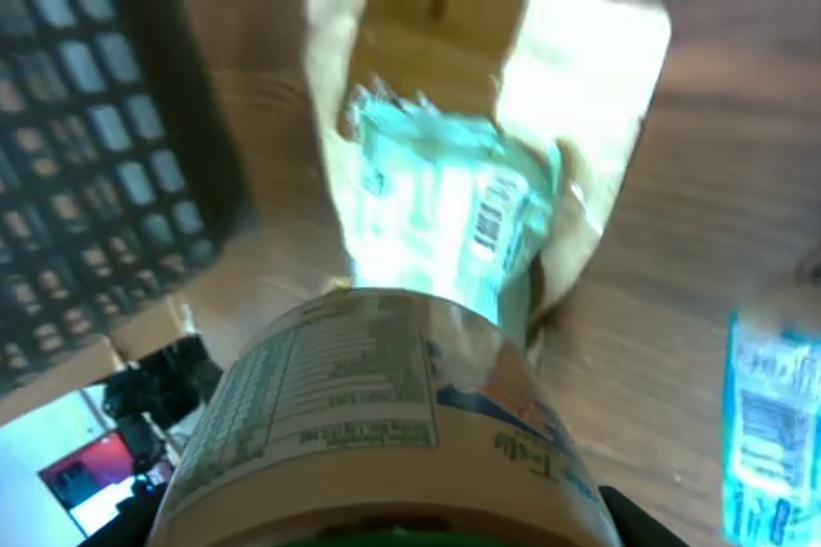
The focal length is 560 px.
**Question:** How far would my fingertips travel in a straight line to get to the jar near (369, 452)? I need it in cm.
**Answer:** 3.1

